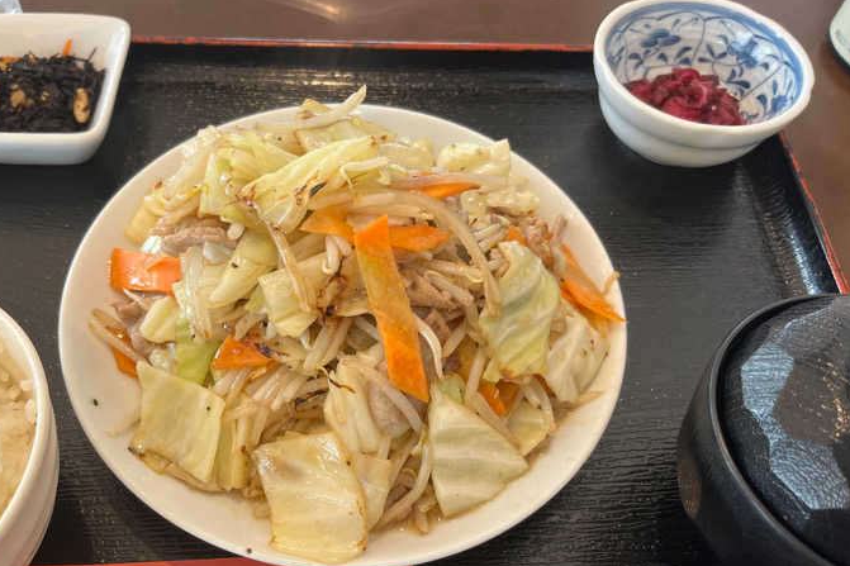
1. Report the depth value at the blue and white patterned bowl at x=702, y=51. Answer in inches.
about 18.3 in
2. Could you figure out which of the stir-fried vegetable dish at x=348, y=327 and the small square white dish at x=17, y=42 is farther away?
the small square white dish
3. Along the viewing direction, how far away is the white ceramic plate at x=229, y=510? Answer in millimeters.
about 327 mm
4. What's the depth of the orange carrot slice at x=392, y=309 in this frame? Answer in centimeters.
about 32.2 cm
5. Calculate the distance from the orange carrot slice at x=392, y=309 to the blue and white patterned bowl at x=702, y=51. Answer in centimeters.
about 26.0 cm
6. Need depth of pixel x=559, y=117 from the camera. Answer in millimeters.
about 471 mm
